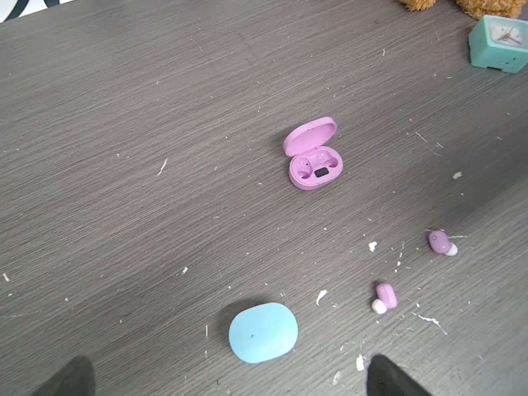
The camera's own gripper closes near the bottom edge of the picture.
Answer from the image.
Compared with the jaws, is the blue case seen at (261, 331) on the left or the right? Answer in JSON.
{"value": "right"}
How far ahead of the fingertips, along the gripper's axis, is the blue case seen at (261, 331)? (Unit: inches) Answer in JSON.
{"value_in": 4.2}
